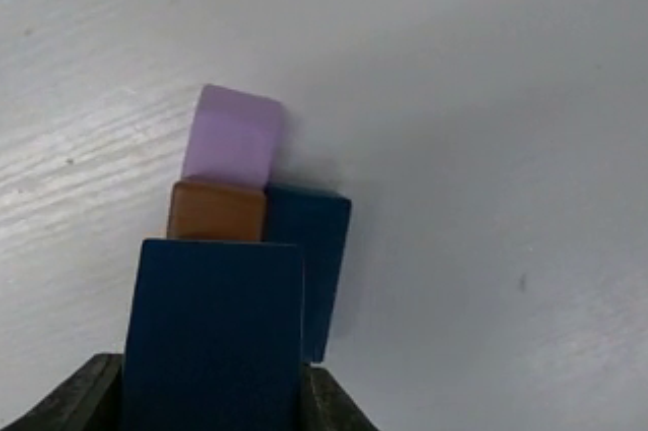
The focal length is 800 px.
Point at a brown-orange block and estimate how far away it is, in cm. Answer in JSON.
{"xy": [210, 210], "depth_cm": 24.9}
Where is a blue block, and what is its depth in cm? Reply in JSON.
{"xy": [214, 336], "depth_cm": 13.3}
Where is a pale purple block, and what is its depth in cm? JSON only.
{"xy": [236, 127], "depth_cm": 27.3}
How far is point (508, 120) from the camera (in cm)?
29.9
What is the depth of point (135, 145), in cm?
29.8
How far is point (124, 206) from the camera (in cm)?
30.2
